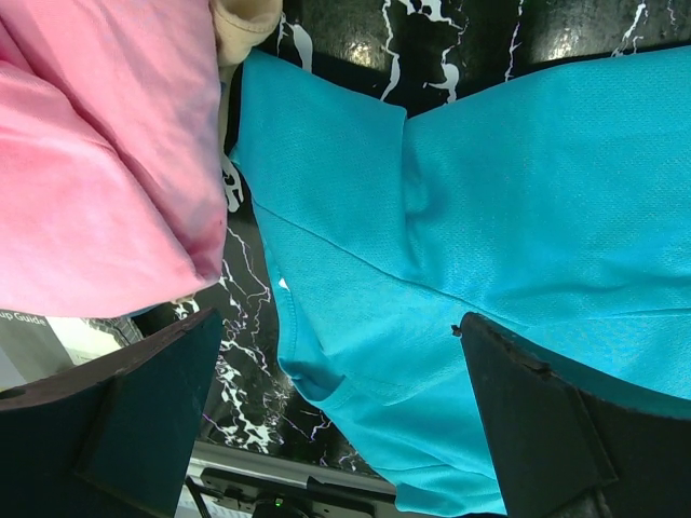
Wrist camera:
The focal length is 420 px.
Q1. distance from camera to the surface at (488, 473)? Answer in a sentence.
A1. The range from the camera to the surface at (488, 473) is 31.3 cm.

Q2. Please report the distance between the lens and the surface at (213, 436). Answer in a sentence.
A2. In this image, the depth of the surface at (213, 436) is roughly 43.4 cm.

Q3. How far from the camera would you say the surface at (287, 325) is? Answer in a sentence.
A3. The scene depth at the surface at (287, 325) is 29.8 cm.

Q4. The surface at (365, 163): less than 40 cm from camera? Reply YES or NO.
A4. YES

